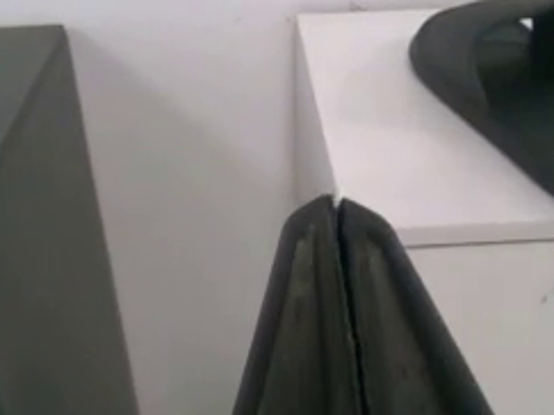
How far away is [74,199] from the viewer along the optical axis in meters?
0.519

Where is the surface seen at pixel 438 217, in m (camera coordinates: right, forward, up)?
(0.067, 0.313, -0.005)

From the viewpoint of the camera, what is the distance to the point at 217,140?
0.596 m

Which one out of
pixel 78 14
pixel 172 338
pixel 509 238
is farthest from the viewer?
pixel 172 338

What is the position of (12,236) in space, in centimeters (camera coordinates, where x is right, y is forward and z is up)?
(-13.8, 37.9, -1.5)

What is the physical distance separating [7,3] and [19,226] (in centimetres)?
20.7

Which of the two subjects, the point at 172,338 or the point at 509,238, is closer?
the point at 509,238

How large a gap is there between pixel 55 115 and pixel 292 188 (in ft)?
0.722

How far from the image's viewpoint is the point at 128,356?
0.714 metres

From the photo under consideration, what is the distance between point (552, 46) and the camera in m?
0.423

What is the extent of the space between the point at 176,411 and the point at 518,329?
50.6 centimetres

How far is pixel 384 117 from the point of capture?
39.9 cm

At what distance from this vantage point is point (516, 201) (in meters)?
0.326

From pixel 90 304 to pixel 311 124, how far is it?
0.228 m

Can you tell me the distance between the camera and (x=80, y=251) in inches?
21.05

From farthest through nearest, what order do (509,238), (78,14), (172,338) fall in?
1. (172,338)
2. (78,14)
3. (509,238)

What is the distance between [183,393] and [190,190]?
250 millimetres

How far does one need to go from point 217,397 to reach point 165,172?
0.918 feet

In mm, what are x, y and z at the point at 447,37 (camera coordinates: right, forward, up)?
(95, 428, 96)

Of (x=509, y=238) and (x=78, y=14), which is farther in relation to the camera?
(x=78, y=14)

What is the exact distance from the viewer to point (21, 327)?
385 mm

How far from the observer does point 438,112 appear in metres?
0.402
